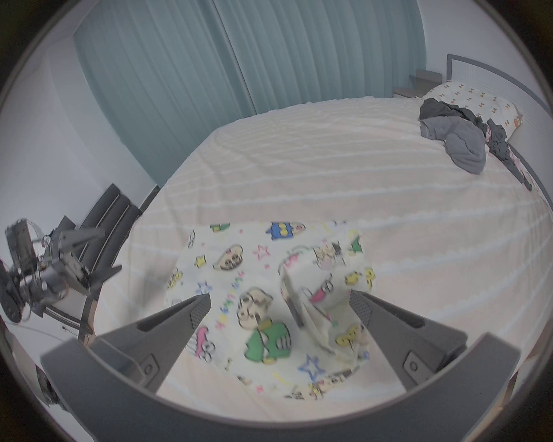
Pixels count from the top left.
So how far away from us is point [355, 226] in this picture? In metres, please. 0.227
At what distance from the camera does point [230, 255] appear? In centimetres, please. 22.3
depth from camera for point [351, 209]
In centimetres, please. 25.2
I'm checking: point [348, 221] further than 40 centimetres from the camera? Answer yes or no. no
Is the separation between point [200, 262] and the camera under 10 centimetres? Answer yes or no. no
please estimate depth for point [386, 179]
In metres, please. 0.269
